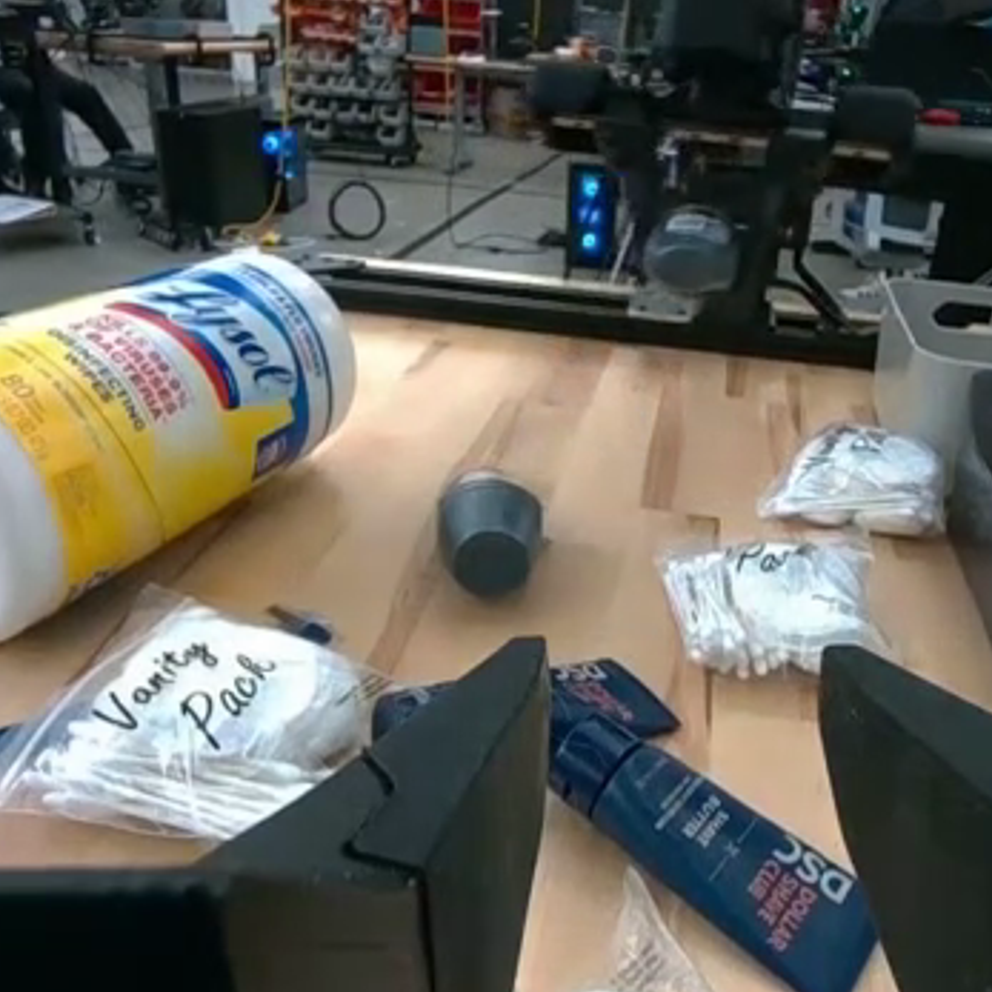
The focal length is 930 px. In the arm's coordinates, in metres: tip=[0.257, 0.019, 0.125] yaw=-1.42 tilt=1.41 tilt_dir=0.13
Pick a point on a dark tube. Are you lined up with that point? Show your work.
Dark tube: pixel (724, 864)
Spot straight below the gripper: below the picture
Gap right in the picture ≈ 0.037 m
Gap up in the picture ≈ 0.096 m
Picture right, in the arm's axes = (cos(yaw), sin(yaw)) = (cos(-1.42), sin(-1.42)) = (0.150, -0.989)
Picture up, in the arm's axes = (-sin(yaw), cos(yaw)) = (0.989, 0.150)
Move = gap right × picture right + gap up × picture up = 0.037 × (0.150, -0.989) + 0.096 × (0.989, 0.150) = (0.100, -0.022) m
Goal = tip + move = (0.257, 0.019) + (0.100, -0.022) = (0.357, -0.003) m
Distance to move = √(0.100² + (-0.022)²) = 0.102 m
Lined up (within 0.02 m)? 0.102 ≥ 0.02, so no
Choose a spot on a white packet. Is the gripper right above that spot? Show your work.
White packet: pixel (181, 721)
Spot straight below the gripper: below the picture
Gap right in the picture ≈ -0.124 m
Gap up in the picture ≈ 0.122 m
Picture right, in the arm's axes = (cos(yaw), sin(yaw)) = (cos(-1.42), sin(-1.42)) = (0.150, -0.989)
Picture up, in the arm's axes = (-sin(yaw), cos(yaw)) = (0.989, 0.150)
Move = gap right × picture right + gap up × picture up = -0.124 × (0.150, -0.989) + 0.122 × (0.989, 0.150) = (0.102, 0.141) m
Goal = tip + move = (0.257, 0.019) + (0.102, 0.141) = (0.359, 0.160) m
Distance to move = √(0.102² + 0.141²) = 0.174 m
Lined up (within 0.02 m)? 0.174 ≥ 0.02, so no
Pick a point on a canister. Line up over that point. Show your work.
Canister: pixel (67, 424)
Spot straight below the gripper: below the picture
Gap right in the picture ≈ -0.190 m
Gap up in the picture ≈ 0.207 m
Picture right, in the arm's axes = (cos(yaw), sin(yaw)) = (cos(-1.42), sin(-1.42)) = (0.150, -0.989)
Picture up, in the arm's axes = (-sin(yaw), cos(yaw)) = (0.989, 0.150)
Move = gap right × picture right + gap up × picture up = -0.190 × (0.150, -0.989) + 0.207 × (0.989, 0.150) = (0.176, 0.219) m
Goal = tip + move = (0.257, 0.019) + (0.176, 0.219) = (0.433, 0.238) m
Distance to move = √(0.176² + 0.219²) = 0.281 m
Already lined up (within 0.02 m)? 0.281 ≥ 0.02, so no
